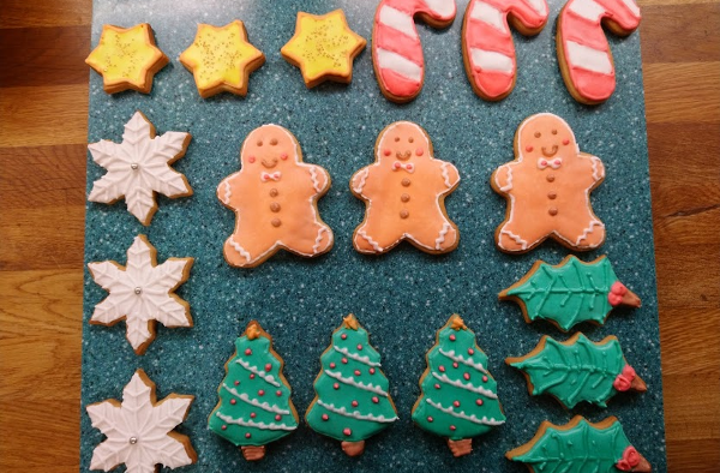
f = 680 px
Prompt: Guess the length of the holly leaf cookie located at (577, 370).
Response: 8.9 cm.

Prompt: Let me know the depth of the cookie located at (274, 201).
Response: 46.7 cm.

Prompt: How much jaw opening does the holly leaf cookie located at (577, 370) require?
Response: 5.0 cm.

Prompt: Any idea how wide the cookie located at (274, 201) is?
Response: 7.3 cm.

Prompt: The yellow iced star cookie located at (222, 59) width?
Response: 5.3 cm.

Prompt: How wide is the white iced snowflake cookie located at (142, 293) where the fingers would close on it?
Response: 6.6 cm.

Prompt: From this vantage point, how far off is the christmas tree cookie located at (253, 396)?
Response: 45.6 cm.

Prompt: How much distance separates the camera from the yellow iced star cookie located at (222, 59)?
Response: 47.9 cm.

